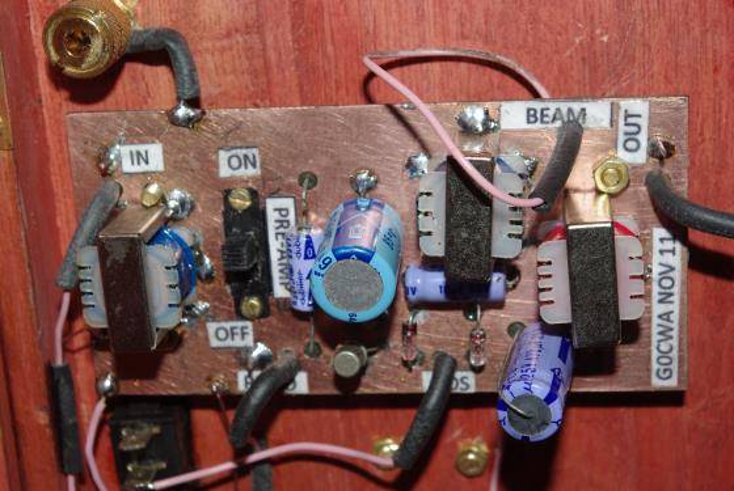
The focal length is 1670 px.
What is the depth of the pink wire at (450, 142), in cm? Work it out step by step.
Edge pixels: (362, 60), (538, 207)
Real size ≈ 3.8 cm
Apparent size = √((538 − 362)² + (207 − 60)²) = 229 px
Distance from the camera = focal length × real size / apparent size = 1670 × 3.8 / 229 = 27.7 cm
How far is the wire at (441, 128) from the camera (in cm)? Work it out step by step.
Edge pixels: (362, 60), (538, 207)
Real size ≈ 3.8 cm
Apparent size = √((538 − 362)² + (207 − 60)²) = 229 px
Distance from the camera = focal length × real size / apparent size = 1670 × 3.8 / 229 = 27.7 cm
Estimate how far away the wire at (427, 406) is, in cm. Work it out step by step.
Edge pixels: (452, 356), (403, 470)
Real size ≈ 2.2 cm
Apparent size = √((452 − 403)² + (470 − 356)²) = 124 px
Distance from the camera = focal length × real size / apparent size = 1670 × 2.2 / 124 = 29.6 cm
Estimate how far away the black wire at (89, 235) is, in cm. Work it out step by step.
Edge pixels: (115, 180), (59, 287)
Real size ≈ 2.1 cm
Apparent size = √((115 − 59)² + (287 − 180)²) = 121 px
Distance from the camera = focal length × real size / apparent size = 1670 × 2.1 / 121 = 29.0 cm
